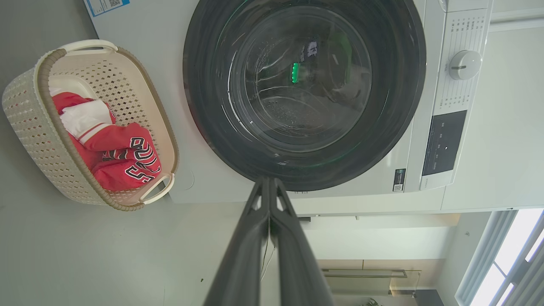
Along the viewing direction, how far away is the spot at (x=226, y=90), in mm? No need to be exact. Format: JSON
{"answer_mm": 421}

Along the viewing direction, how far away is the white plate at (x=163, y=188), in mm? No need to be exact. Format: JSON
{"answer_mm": null}

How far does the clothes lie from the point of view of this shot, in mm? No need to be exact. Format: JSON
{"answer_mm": 345}

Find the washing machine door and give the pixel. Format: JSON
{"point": [303, 94]}

